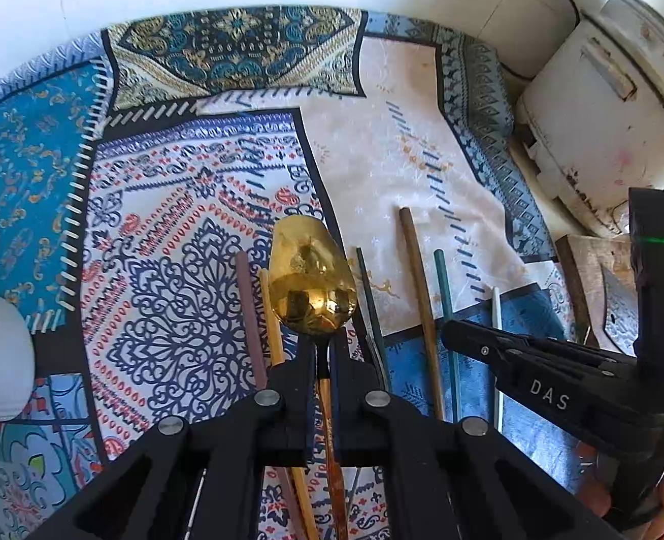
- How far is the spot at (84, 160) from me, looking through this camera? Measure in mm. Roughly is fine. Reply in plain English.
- The camera is separated from the spot at (84, 160) by 174 mm.
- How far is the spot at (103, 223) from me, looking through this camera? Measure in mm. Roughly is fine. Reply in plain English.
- The camera is separated from the spot at (103, 223) by 166 mm.
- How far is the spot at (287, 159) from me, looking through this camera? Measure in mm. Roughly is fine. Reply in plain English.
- The camera is separated from the spot at (287, 159) by 217 mm.
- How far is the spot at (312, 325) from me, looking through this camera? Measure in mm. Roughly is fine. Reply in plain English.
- The camera is separated from the spot at (312, 325) by 104 mm.
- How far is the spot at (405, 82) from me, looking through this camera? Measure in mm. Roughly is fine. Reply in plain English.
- The camera is separated from the spot at (405, 82) by 285 mm.
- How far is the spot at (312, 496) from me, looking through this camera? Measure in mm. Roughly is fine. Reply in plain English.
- The camera is separated from the spot at (312, 496) by 145 mm.
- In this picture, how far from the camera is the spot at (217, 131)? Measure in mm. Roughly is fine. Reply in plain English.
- From the viewpoint of this photo, the spot at (217, 131) is 211 mm away.
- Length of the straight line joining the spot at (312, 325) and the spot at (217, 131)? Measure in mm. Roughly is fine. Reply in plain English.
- As the crow flies, the spot at (312, 325) to the spot at (217, 131) is 183 mm.
